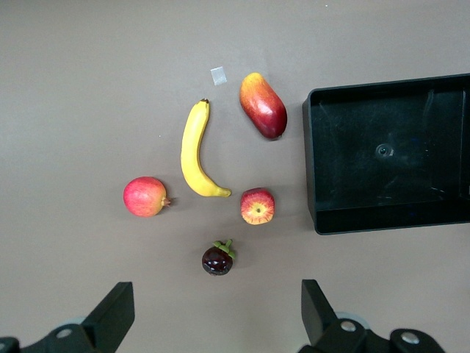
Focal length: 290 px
[request] Which way and how far, horizontally and vertically, to line the fingers up with the curved yellow banana at (196, 178)? A rough figure will do.
[reply] left by 67 millimetres and up by 32 millimetres
[request] Relative to the gripper, is the small red apple at (257, 201) on the left? Write 1 for yes and 0 for no.
[reply] 0
[request] Report the depth value at the curved yellow banana at (196, 178). A rough figure will do.
[reply] 538 millimetres
